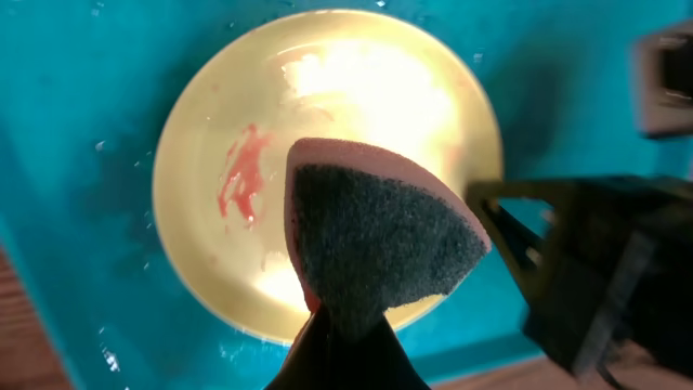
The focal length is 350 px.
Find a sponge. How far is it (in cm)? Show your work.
Pixel: (388, 243)
Edges: (301, 278), (426, 172)
Size in the image = sqrt((426 - 301)^2 + (278 - 172)^2) = 164 px
Physical size: about 3.8 cm
Distance from the camera = focal length * physical size / size in the image = 350 * 3.8 / 164 = 8.1 cm
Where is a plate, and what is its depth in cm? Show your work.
Pixel: (336, 74)
Edges: (171, 263), (446, 46)
Size in the image = sqrt((446 - 171)^2 + (263 - 46)^2) = 350 px
Physical size: about 19.5 cm
Distance from the camera = focal length * physical size / size in the image = 350 * 19.5 / 350 = 19.5 cm
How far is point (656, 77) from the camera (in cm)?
13.0
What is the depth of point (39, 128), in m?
0.17
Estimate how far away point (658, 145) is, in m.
0.25
